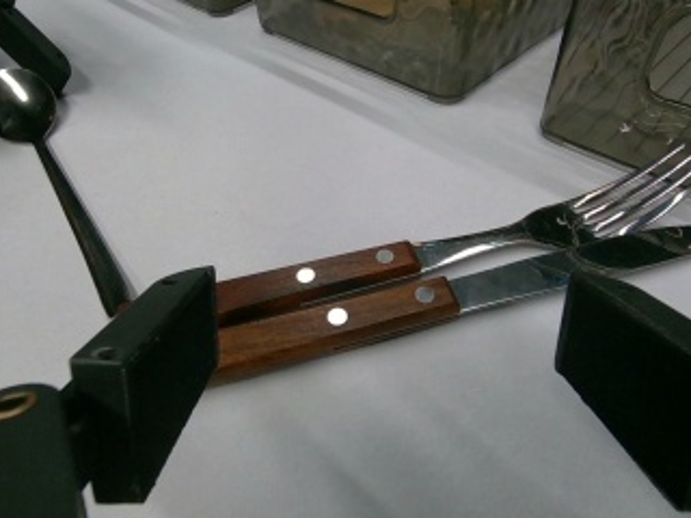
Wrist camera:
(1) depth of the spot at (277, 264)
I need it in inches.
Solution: ~6.6 inches
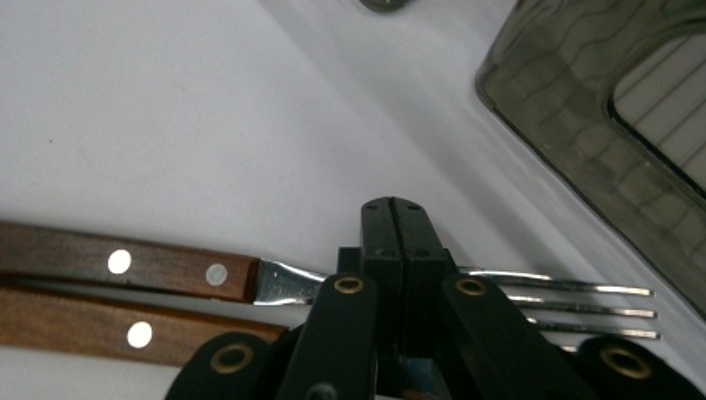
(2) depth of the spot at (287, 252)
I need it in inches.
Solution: ~4.3 inches
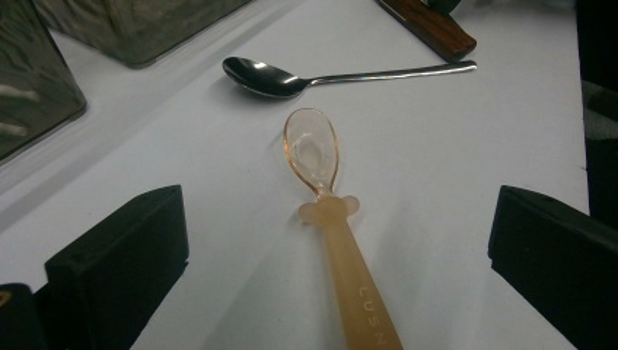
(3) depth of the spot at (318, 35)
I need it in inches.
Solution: ~9.6 inches
